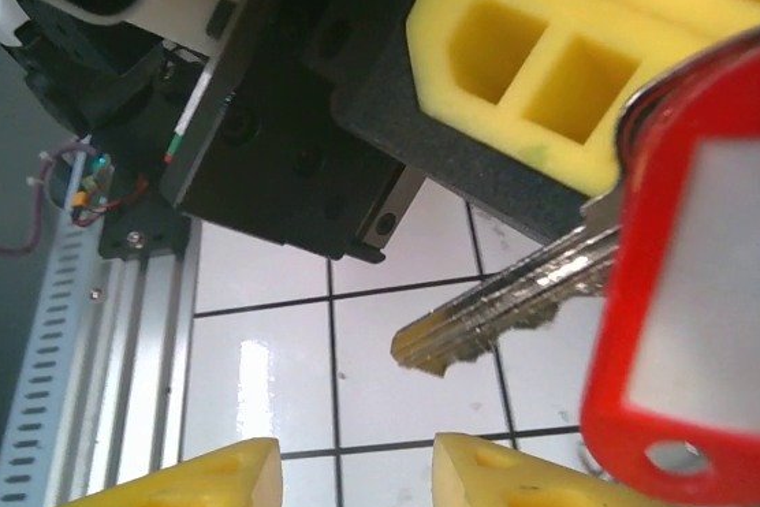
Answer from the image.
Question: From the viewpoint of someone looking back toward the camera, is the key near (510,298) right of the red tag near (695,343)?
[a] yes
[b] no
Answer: a

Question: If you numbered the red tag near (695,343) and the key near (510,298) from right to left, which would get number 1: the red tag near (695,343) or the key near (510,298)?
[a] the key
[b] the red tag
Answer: b

